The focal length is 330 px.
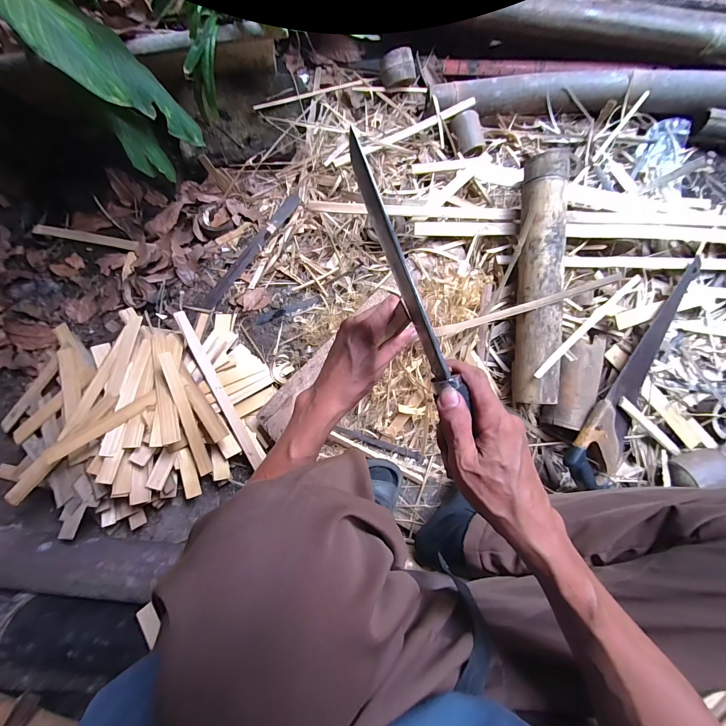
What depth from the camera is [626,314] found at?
67.3cm

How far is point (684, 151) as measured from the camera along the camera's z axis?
75.3 cm

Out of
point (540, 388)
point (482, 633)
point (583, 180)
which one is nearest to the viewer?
point (482, 633)

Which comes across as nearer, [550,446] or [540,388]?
[540,388]

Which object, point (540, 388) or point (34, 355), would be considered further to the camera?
point (34, 355)

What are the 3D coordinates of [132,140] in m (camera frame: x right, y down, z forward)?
(-0.425, -0.411, 0.615)

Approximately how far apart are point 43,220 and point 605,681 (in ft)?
4.072

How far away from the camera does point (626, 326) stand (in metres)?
0.660

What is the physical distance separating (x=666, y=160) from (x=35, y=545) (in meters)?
1.469

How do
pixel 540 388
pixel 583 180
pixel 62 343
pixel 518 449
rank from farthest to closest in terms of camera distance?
pixel 583 180 → pixel 62 343 → pixel 540 388 → pixel 518 449

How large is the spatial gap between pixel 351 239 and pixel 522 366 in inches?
17.20

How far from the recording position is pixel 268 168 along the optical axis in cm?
76.0

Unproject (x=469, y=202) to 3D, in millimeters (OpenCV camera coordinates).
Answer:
(227, -342, 709)

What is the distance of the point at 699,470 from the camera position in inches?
23.23

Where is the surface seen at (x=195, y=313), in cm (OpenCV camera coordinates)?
(-36.8, -10.8, 73.0)

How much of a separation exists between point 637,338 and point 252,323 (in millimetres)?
781

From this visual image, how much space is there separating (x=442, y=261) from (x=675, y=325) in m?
0.491

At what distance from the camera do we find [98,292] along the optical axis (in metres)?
0.762

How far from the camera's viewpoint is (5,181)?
748 mm

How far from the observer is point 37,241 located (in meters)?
0.796

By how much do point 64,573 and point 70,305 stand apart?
54.9 centimetres

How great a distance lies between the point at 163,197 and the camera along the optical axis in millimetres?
822

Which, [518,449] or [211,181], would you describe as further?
[211,181]
